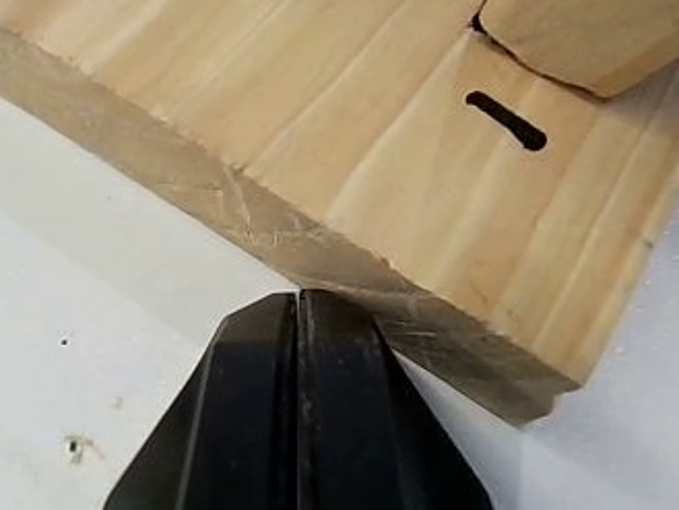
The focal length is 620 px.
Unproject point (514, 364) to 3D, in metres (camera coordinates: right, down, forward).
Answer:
(0.022, 0.014, 0.079)

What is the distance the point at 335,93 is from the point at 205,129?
0.018 metres

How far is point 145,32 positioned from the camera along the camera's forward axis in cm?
8.5

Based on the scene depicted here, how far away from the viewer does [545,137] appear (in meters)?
0.086

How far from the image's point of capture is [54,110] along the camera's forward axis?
10.0 centimetres

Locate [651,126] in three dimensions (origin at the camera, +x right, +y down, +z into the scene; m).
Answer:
(0.045, -0.019, 0.094)

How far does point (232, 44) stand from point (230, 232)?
0.091 feet

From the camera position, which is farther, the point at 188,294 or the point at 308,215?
the point at 188,294

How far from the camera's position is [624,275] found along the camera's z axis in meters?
0.082

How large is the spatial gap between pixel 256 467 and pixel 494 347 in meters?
0.033

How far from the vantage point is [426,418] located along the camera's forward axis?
0.072m

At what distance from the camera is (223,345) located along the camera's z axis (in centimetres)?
8.0

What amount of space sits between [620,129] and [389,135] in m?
0.035

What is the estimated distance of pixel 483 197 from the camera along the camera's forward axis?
3.12 inches

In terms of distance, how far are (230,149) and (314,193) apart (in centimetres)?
1.3

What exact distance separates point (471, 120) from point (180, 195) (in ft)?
0.149

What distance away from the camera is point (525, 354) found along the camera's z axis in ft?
0.250

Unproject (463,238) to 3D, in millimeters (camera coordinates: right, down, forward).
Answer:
(15, -2, 78)

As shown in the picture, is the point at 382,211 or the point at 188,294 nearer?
the point at 382,211

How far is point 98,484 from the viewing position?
0.083 metres
